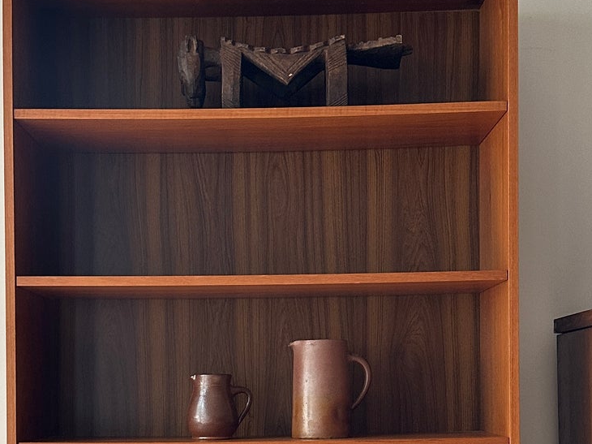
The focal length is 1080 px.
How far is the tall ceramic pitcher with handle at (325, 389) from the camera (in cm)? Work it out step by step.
Edge pixels: (330, 339), (330, 439)
Actual size ≈ 18.1 cm
Size in pixels = 439 − 339 = 100 px
Depth = focal length × actual size / size in pixels = 1080 × 18.1 / 100 = 195.5 cm
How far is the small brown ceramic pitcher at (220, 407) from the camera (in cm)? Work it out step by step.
Edge pixels: (219, 374), (219, 439)
Actual size ≈ 11.7 cm
Size in pixels = 439 − 374 = 65 px
Depth = focal length × actual size / size in pixels = 1080 × 11.7 / 65 = 194.4 cm
